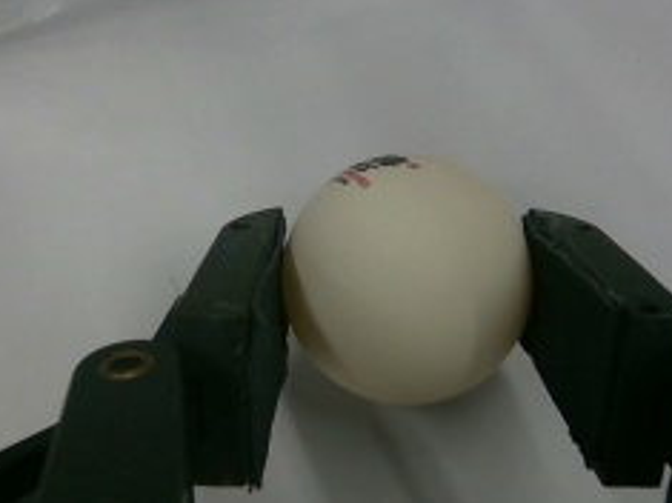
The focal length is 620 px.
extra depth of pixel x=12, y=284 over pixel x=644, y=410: 5 cm
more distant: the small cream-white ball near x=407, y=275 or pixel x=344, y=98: Pixel x=344, y=98
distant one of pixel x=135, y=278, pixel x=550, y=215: Pixel x=135, y=278
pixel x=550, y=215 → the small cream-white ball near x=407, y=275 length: 3 cm
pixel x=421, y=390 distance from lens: 8 cm
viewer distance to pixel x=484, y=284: 7 cm
